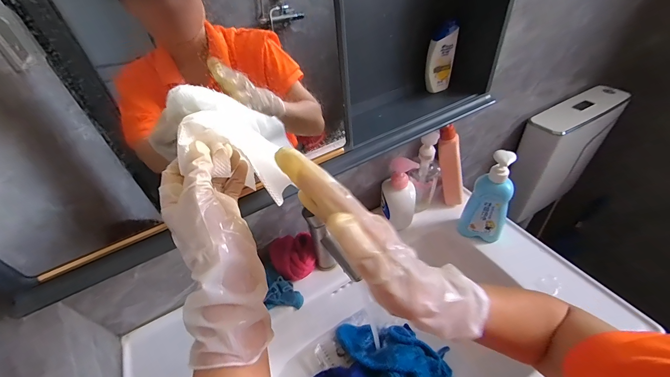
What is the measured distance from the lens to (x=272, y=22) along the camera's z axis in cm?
159.9

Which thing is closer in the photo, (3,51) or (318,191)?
(318,191)

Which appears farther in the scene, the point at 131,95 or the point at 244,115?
the point at 131,95

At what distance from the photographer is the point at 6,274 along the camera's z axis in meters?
0.295

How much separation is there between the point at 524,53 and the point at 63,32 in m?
1.607

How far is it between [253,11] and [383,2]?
4.632 feet

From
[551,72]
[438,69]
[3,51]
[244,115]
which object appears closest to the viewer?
[244,115]

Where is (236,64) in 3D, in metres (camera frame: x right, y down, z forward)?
(-0.228, -0.286, 0.671)

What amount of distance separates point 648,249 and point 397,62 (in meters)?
1.342

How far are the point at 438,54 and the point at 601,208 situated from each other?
1.142 metres

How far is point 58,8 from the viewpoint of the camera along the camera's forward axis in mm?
1105

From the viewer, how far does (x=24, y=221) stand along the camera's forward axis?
0.442 m

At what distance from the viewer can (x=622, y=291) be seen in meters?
1.274

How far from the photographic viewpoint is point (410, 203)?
0.616m

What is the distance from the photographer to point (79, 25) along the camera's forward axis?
115.8cm

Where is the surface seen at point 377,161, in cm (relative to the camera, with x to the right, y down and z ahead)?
(9.1, -5.8, 61.9)

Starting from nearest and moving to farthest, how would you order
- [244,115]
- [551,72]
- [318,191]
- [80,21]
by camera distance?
[318,191] → [244,115] → [551,72] → [80,21]

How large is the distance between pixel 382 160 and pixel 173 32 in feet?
1.581

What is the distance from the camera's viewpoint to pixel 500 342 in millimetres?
300

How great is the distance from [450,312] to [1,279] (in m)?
0.434

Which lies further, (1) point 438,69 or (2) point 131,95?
(2) point 131,95

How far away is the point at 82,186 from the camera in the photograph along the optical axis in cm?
64.6

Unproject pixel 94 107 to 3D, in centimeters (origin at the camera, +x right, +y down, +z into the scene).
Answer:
(-103.9, -34.8, 125.1)
